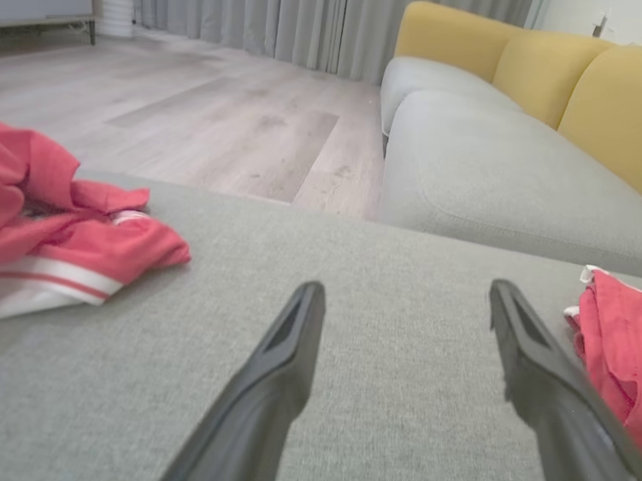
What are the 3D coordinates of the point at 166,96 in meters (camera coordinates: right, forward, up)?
(-0.676, 2.058, 0.641)

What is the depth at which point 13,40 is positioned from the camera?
2.476m

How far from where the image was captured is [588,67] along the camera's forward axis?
4.463 feet

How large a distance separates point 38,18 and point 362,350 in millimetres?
2667

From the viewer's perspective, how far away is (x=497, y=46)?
2.443 meters

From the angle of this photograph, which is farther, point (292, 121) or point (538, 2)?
point (538, 2)

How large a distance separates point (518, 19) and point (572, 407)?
3.881m

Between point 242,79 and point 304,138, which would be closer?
point 304,138

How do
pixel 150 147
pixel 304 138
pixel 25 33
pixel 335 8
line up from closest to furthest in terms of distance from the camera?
pixel 150 147 → pixel 304 138 → pixel 25 33 → pixel 335 8

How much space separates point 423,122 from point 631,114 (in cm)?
59.8

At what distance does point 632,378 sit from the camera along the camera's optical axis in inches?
7.41

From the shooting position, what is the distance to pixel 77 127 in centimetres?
155.1

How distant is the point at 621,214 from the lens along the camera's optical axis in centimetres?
63.2

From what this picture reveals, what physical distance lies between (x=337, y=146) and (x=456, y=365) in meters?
1.679

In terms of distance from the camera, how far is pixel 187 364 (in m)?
0.233

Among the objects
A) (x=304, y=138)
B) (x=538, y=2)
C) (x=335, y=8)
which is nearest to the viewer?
(x=304, y=138)

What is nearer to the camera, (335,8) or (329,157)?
(329,157)

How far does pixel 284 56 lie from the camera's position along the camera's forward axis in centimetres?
358.4

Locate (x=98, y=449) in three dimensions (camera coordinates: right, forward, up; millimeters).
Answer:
(-93, 191, -89)

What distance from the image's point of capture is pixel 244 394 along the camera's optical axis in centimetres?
7.4

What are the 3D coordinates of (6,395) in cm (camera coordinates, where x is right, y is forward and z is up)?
(-14.1, 21.1, -7.1)

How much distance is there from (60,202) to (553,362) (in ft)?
0.962

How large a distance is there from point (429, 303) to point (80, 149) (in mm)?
1389
